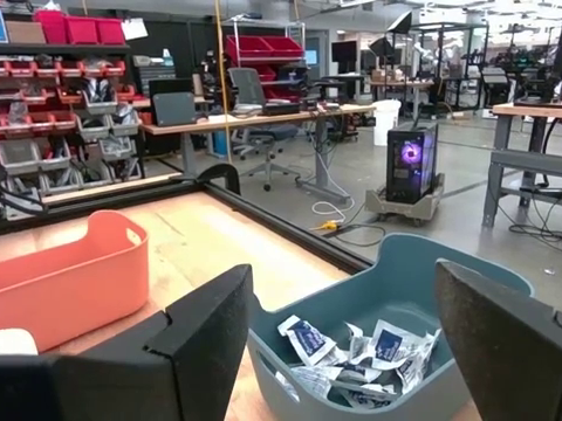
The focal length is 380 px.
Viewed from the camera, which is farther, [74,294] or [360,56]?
[360,56]

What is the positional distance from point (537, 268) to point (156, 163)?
11.813 ft

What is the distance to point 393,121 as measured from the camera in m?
4.709

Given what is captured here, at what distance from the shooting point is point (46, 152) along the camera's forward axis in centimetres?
223.5

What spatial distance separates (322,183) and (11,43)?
2409 millimetres

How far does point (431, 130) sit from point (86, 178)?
90.30 inches

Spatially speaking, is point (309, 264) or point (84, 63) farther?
point (84, 63)

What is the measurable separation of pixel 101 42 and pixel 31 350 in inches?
95.07

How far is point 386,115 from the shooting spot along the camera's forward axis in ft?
15.211

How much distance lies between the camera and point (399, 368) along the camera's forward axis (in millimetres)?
284

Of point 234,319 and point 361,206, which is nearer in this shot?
point 234,319

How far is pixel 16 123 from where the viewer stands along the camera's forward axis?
6.974 ft

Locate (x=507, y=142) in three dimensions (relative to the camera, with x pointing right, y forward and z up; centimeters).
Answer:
(150.5, 240.0, 45.5)

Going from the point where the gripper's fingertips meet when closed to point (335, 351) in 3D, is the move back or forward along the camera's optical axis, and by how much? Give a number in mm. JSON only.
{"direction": "forward", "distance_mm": 193}

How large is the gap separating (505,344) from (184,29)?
478.8 cm

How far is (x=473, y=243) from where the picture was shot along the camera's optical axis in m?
2.395

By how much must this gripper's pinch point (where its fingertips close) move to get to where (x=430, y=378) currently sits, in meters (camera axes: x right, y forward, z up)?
(0.069, 0.103, -0.078)

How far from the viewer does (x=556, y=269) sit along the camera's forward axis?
2.025 metres

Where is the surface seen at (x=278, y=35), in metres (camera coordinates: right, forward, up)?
(-0.030, 5.190, 2.403)

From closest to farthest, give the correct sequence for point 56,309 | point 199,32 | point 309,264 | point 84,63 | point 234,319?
point 234,319 < point 56,309 < point 309,264 < point 84,63 < point 199,32

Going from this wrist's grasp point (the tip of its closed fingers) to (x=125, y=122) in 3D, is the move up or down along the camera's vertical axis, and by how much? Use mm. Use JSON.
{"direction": "up", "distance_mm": 554}

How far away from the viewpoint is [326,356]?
296 millimetres

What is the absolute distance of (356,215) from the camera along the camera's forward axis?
116.80 inches

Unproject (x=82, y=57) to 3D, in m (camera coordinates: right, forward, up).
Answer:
(-1.112, 2.185, 0.860)

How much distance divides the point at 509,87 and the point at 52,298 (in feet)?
19.994

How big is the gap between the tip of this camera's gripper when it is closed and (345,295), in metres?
0.255

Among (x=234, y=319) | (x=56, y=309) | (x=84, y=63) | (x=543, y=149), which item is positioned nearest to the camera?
(x=234, y=319)
